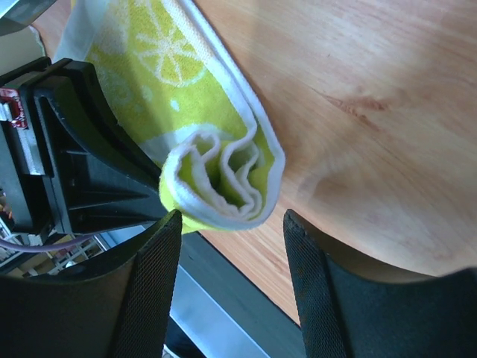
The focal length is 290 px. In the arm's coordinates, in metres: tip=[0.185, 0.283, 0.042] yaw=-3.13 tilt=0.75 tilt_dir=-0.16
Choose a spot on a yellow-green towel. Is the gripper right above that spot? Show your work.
Yellow-green towel: pixel (179, 96)
Where the gripper would land: (270, 186)
Offset right in the image ≈ -0.057 m
Offset up in the image ≈ 0.041 m
Image right, in the arm's axes = (cos(yaw), sin(yaw)) = (cos(-3.13), sin(-3.13)) = (-1.000, -0.012)
Image up, in the arm's axes = (-sin(yaw), cos(yaw)) = (0.012, -1.000)
Move = offset right × image right + offset up × image up = -0.057 × (-1.000, -0.012) + 0.041 × (0.012, -1.000) = (0.057, -0.040) m
Goal = tip + move = (0.185, 0.283) + (0.057, -0.040) = (0.242, 0.243) m
Distance to move = √(0.057² + (-0.040)²) = 0.070 m
Lined up (within 0.02 m)? 0.070 ≥ 0.02, so no
